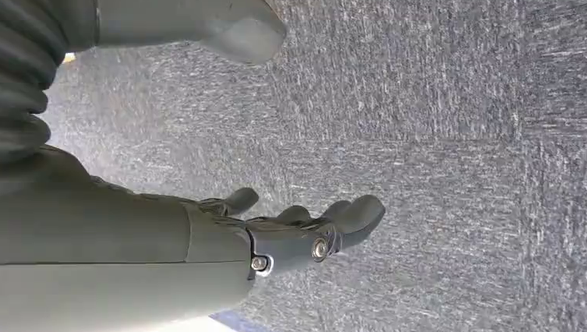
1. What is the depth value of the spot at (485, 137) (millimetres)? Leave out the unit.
547
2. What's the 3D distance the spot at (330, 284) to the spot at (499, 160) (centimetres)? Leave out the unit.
52.6
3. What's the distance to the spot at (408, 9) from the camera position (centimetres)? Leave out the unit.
53.7
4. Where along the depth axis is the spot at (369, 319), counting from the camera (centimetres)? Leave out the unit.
85.9
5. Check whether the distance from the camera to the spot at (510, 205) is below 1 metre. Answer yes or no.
yes
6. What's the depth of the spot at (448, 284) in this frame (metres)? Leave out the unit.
0.691
